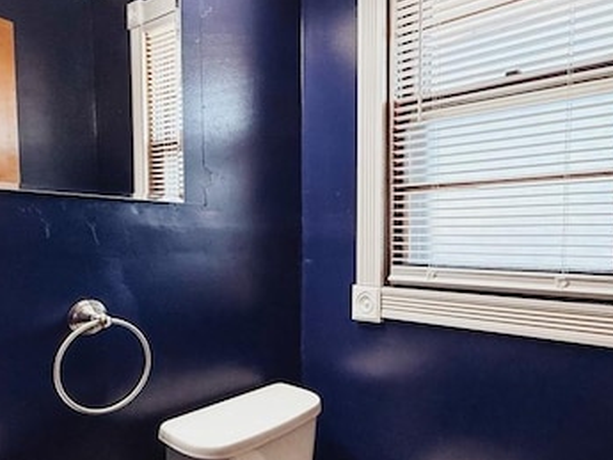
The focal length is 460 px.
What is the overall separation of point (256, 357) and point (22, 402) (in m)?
0.59

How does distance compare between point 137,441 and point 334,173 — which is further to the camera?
point 334,173

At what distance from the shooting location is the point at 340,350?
1437 mm

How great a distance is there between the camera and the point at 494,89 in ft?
3.67

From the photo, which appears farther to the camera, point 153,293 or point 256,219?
point 256,219

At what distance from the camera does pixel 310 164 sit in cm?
153

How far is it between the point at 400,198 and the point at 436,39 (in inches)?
17.0

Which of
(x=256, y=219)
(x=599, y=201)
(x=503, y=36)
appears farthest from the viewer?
(x=256, y=219)

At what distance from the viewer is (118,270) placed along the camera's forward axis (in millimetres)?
1169

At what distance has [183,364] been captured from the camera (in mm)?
1272

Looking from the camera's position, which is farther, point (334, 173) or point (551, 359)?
point (334, 173)

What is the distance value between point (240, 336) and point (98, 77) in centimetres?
74

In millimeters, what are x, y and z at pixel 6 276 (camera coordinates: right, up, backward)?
(-566, -100, -1023)

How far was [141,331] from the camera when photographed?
1.20 meters

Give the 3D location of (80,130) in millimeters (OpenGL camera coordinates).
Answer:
(-471, 207, -1146)

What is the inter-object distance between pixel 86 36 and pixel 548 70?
1046mm

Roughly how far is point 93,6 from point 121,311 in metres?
0.69

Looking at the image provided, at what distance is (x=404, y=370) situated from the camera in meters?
1.26

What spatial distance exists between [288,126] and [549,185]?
84cm

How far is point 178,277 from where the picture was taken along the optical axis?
50.2 inches

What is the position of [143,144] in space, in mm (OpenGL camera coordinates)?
(-373, 196, -1232)

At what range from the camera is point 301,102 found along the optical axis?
157 cm

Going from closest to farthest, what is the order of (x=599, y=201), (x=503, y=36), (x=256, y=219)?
(x=599, y=201)
(x=503, y=36)
(x=256, y=219)
